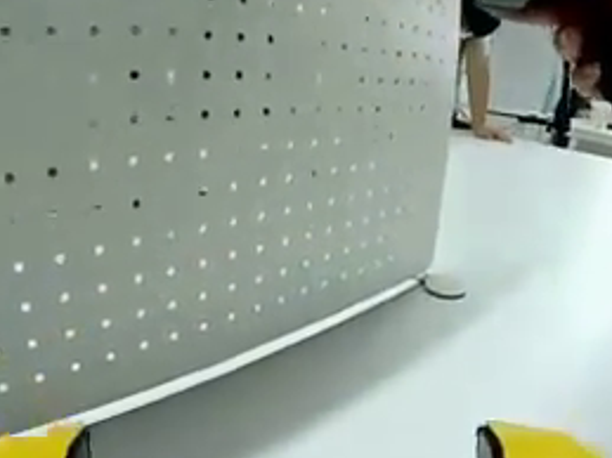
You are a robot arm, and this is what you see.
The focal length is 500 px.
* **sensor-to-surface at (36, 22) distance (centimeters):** 21.6
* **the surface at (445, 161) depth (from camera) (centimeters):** 54.9
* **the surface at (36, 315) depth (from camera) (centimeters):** 26.4
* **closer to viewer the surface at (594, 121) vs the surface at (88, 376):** surface at (88, 376)
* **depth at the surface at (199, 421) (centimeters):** 33.2
